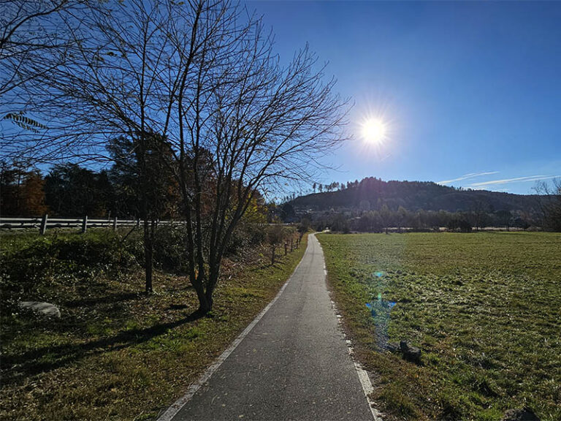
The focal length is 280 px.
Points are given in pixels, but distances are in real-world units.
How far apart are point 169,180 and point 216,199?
175cm

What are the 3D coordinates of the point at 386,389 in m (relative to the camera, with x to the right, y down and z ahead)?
(1.49, 2.51, 3.94)

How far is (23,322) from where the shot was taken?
537 cm

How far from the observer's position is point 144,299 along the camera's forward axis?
8.45 m

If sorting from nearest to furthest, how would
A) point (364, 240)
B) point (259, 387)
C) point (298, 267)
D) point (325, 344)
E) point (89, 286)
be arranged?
point (259, 387) < point (325, 344) < point (89, 286) < point (298, 267) < point (364, 240)

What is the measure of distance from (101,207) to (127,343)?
736 centimetres

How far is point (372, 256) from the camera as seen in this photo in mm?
26594

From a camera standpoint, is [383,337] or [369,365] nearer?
[369,365]

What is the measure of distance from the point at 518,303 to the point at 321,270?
34.2 feet

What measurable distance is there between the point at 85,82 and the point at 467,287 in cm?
1517

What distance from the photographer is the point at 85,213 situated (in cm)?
1459

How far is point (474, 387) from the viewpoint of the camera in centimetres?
431

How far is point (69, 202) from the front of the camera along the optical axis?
8.94 metres

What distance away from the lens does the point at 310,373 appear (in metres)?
4.50

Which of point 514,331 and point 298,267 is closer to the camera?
point 514,331

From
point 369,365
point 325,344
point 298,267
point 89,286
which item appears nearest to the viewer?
point 369,365

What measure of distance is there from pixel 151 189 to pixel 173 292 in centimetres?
366

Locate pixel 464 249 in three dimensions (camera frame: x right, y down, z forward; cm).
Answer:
(2089, 444, 3200)

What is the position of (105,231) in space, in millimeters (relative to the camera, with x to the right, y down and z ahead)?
(-7148, 851, 11500)

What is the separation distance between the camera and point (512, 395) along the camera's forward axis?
411 centimetres

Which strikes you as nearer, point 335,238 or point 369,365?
point 369,365

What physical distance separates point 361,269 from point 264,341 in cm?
1349

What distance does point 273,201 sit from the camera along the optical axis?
31.4 feet
